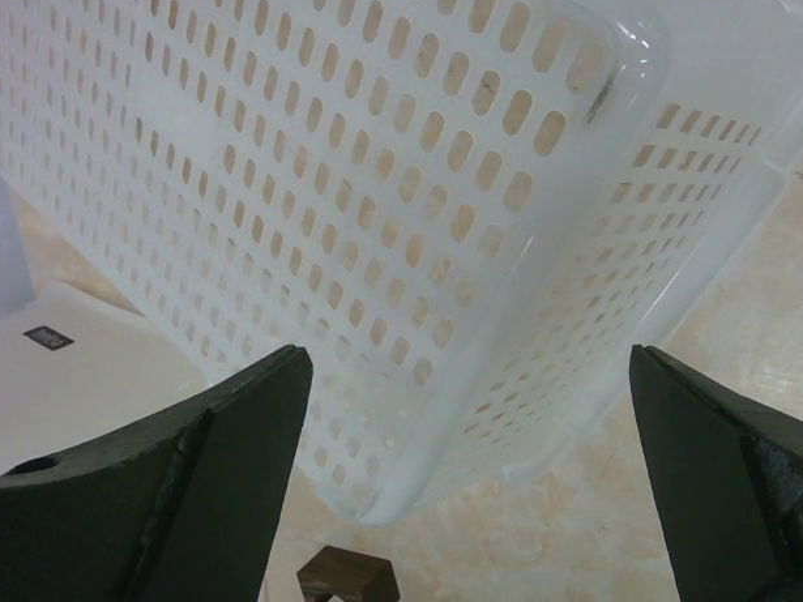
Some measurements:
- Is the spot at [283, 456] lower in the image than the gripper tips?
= yes
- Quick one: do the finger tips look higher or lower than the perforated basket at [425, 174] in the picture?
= lower
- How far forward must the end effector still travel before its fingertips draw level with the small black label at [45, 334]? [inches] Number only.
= 6
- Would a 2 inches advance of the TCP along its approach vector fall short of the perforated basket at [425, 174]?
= no
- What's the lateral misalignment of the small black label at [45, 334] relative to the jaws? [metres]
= left 0.31
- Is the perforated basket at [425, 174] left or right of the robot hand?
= left
